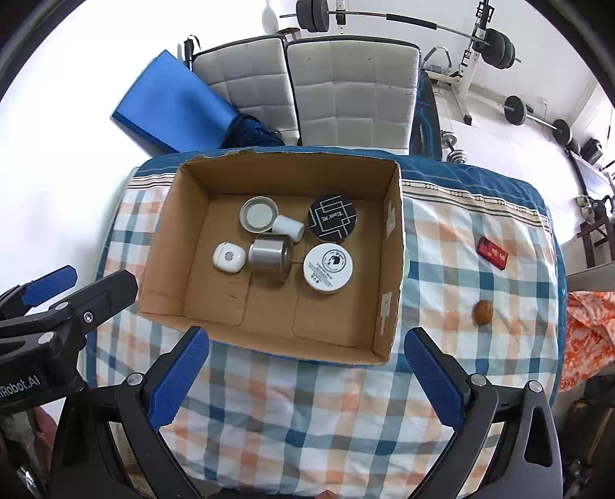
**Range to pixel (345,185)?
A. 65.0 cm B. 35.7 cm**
B

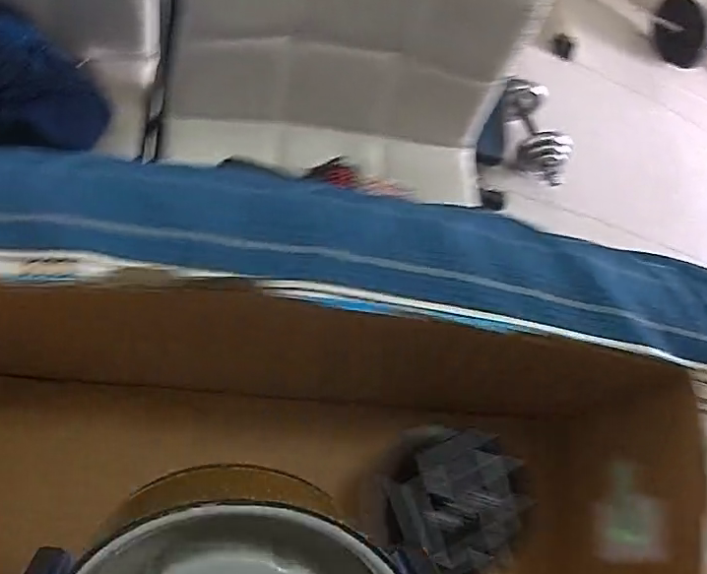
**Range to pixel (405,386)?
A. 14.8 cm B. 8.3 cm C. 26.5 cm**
C

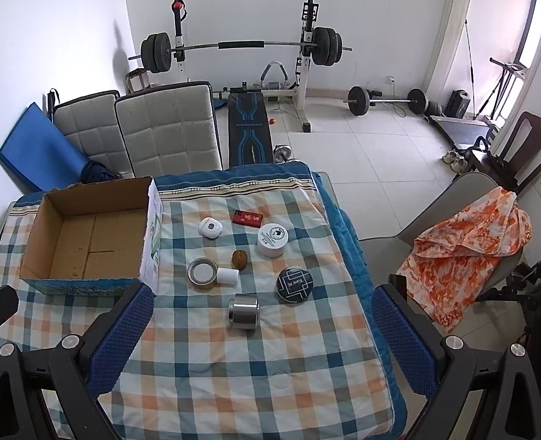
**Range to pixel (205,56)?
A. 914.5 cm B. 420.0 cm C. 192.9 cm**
C

